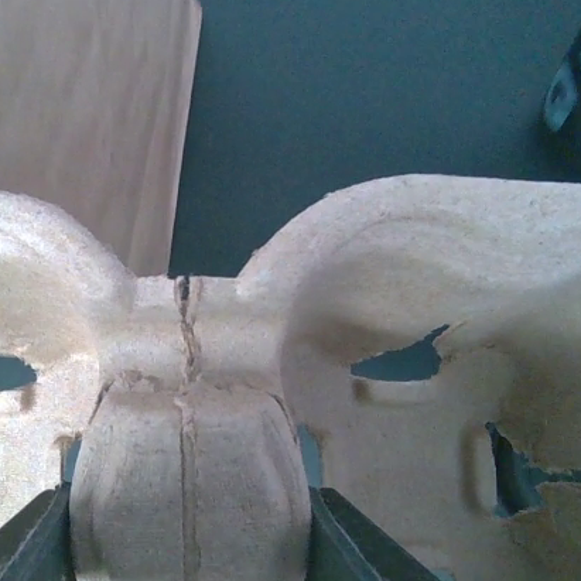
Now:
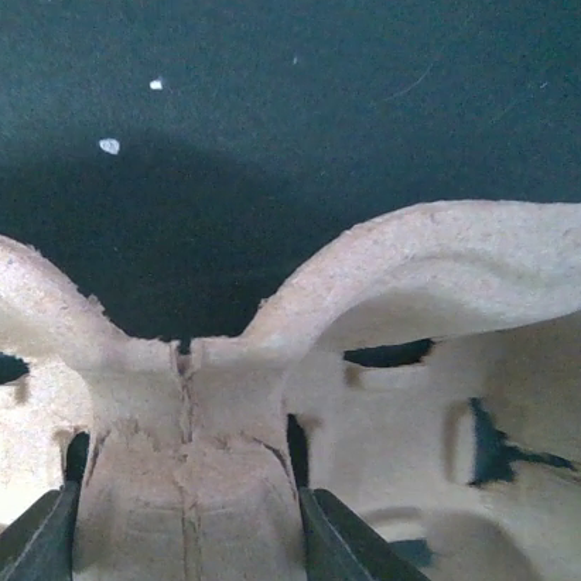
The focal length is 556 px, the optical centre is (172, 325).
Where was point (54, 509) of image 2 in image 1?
on the gripper
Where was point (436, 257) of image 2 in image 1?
moved
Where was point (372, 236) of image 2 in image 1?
moved
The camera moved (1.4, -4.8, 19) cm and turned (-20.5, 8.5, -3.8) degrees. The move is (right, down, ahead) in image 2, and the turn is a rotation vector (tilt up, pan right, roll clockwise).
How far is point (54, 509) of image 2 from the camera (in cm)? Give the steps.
In image 1: it moves with the camera, so can't triangulate
Depth ≈ 8.2 cm
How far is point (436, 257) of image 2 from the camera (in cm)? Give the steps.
In image 1: it moved, so can't triangulate
Depth ≈ 8.1 cm
